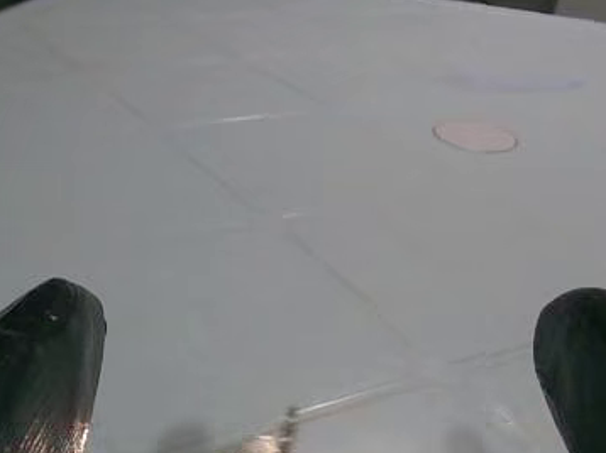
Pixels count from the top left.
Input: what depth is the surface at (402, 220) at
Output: 305 millimeters
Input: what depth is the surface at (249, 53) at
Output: 510 millimeters
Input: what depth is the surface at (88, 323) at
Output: 94 millimeters
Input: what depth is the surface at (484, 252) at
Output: 288 millimeters
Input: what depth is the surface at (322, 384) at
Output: 206 millimeters
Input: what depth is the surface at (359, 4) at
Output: 748 millimeters
